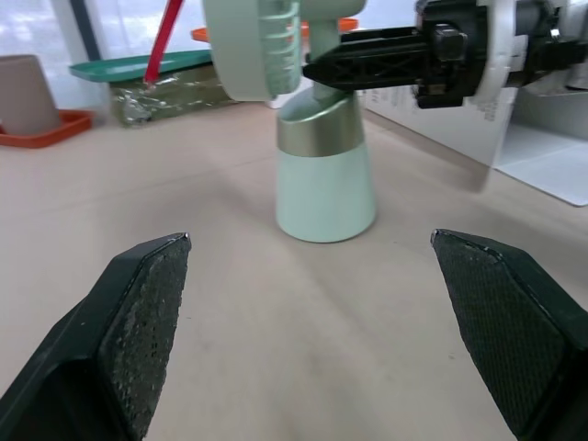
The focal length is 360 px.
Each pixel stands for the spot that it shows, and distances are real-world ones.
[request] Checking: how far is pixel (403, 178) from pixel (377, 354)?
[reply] 19 centimeters
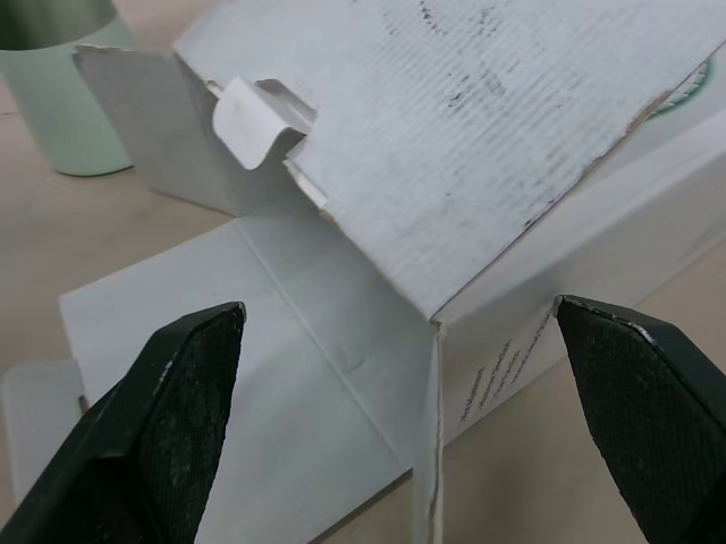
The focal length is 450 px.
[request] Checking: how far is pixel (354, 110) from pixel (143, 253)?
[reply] 15 centimeters
